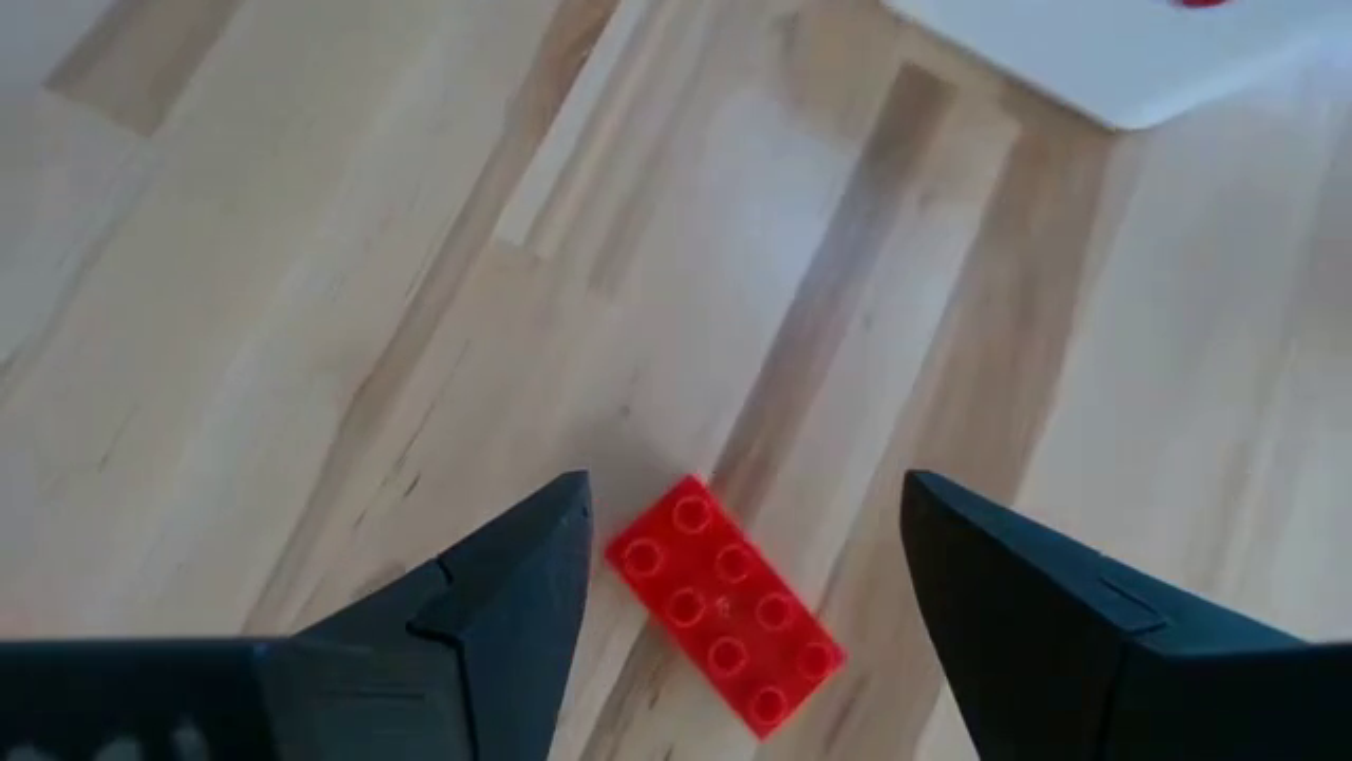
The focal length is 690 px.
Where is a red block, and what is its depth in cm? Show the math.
Pixel: (723, 603)
Edge pixels: (645, 510), (804, 702)
Apparent span = sqrt((804 - 645)^2 + (702 - 510)^2) = 249 px
Physical span ≈ 6.3 cm
Distance = focal length * physical span / apparent span = 690 * 6.3 / 249 = 17.5 cm
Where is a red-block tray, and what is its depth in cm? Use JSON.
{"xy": [1099, 53], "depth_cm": 19.7}
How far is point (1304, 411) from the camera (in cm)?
22.2
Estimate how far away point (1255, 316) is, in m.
0.224
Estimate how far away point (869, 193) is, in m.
0.211
